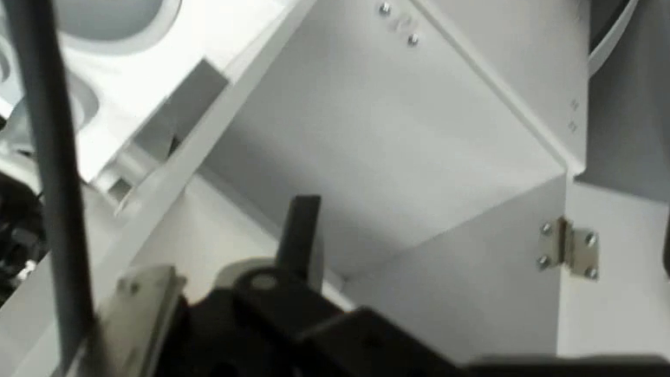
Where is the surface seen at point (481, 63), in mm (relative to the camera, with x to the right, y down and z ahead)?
(110, -94, 467)

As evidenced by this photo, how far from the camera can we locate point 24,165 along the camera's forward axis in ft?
3.51

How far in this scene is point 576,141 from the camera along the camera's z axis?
0.51 meters

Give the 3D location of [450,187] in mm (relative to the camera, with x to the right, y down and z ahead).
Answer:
(102, -1, 555)

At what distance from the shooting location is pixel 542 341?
401mm

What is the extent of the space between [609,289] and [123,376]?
41.6 centimetres

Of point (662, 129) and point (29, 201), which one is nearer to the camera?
point (662, 129)

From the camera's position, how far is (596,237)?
1.514ft

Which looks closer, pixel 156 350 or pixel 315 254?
pixel 156 350

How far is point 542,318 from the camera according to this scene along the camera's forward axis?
0.41m

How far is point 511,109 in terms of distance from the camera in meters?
0.48

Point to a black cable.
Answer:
(37,66)

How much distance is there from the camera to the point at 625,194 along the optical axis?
20.28 inches

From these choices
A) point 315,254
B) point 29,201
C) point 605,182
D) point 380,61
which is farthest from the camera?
point 29,201

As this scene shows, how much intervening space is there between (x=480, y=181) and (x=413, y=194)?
65 millimetres

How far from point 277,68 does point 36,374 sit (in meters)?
0.36

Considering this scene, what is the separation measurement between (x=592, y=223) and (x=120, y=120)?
1.218ft

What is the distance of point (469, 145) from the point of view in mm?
518
